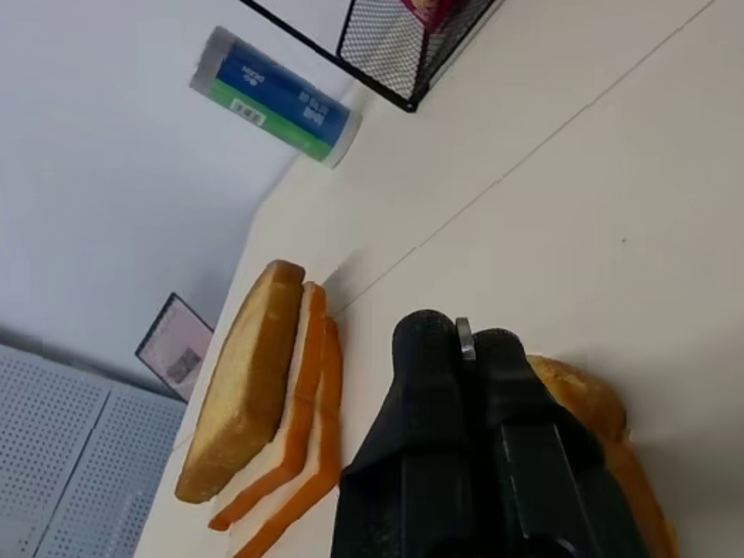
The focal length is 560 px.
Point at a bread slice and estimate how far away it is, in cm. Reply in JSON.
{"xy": [246, 392], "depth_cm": 28.8}
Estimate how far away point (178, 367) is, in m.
1.165
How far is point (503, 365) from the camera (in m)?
0.084
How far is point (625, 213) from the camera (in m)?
0.170
